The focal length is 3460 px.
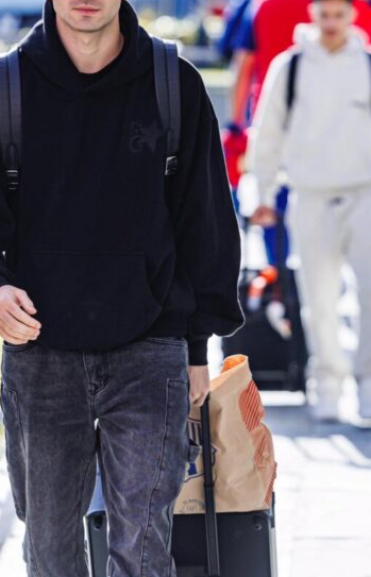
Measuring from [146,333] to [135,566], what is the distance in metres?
0.48

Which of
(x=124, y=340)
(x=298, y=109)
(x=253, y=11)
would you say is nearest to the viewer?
(x=124, y=340)

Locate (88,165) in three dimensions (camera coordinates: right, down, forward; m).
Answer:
(-0.19, -0.24, 6.85)

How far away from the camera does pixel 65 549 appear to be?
722cm

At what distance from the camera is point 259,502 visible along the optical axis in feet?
24.0

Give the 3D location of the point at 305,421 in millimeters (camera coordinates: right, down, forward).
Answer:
(488, 539, 14039)

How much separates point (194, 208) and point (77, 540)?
77 centimetres

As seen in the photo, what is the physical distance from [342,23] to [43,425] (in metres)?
6.52

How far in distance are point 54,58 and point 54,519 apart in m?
0.96

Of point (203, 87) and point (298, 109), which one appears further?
point (298, 109)

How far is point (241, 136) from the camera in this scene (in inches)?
702

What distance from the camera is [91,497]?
7337 millimetres

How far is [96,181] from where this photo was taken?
683 cm

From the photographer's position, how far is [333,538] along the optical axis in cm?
1047

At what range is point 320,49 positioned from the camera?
13467mm

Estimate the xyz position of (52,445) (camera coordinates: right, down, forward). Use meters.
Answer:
(-0.27, 0.32, 7.01)

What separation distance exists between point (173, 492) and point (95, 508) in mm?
375

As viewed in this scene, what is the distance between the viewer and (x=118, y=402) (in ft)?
22.8

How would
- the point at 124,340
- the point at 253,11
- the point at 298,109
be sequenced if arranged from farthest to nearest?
the point at 253,11
the point at 298,109
the point at 124,340

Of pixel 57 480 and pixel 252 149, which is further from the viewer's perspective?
pixel 252 149

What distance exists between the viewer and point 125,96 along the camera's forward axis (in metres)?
6.91

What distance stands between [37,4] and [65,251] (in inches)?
2225
